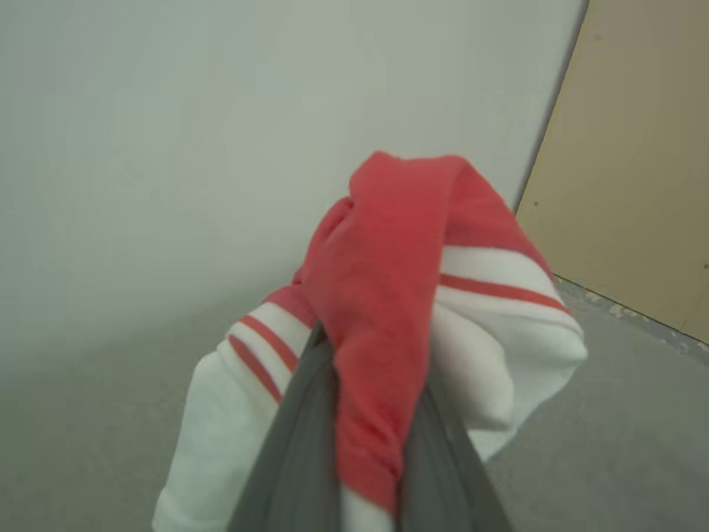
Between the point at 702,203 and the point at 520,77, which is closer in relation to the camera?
the point at 702,203

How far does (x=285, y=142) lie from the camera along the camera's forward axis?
55.5cm

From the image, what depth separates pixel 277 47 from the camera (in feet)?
1.621

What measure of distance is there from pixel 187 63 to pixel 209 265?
0.860 feet

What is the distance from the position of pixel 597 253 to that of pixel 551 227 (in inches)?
5.83

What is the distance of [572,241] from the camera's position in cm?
107.8

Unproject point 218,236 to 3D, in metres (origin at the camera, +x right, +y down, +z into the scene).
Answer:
(-0.199, -0.044, 0.525)

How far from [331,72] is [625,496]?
0.632 metres

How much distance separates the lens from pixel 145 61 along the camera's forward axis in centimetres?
38.7

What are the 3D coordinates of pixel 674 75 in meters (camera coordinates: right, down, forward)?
(0.771, -0.459, 0.853)

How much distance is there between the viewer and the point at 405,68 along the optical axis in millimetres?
689

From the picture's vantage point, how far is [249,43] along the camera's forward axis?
0.464 meters

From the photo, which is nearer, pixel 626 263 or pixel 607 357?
pixel 607 357

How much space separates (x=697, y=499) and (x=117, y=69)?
2.267ft

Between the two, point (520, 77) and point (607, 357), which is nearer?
point (607, 357)

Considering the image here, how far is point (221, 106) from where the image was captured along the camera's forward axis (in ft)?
1.527

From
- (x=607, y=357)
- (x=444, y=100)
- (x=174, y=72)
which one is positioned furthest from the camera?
(x=444, y=100)

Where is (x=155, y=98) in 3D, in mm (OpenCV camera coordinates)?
(-227, -191, 406)

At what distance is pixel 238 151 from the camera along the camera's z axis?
503 mm

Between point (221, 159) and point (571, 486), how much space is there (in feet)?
1.721

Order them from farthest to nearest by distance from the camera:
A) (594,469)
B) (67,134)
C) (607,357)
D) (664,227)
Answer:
1. (664,227)
2. (607,357)
3. (67,134)
4. (594,469)

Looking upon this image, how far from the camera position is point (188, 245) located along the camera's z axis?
1.627 feet

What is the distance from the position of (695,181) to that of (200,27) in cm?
108.7
